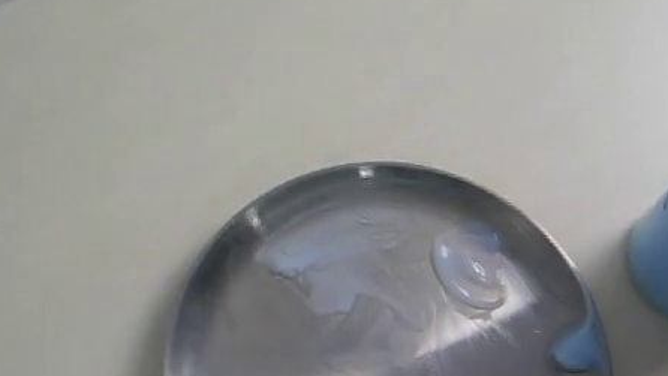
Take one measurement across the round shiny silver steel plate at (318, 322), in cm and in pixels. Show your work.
Physical size ≈ 25.8 cm
Opposite edges: (166, 360), (606, 348)
Size in pixels = √((606 - 166)² + (360 - 348)²) = 440 px
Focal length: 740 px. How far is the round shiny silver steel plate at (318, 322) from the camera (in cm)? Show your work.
Distance from the camera = focal length · physical size / size in pixels = 740 · 25.8 / 440 = 43.4 cm
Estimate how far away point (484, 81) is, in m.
0.520
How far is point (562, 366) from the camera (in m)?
0.450
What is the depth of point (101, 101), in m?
0.488
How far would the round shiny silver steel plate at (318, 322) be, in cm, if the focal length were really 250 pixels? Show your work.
Distance from the camera = focal length · physical size / size in pixels = 250 · 25.8 / 440 = 14.7 cm
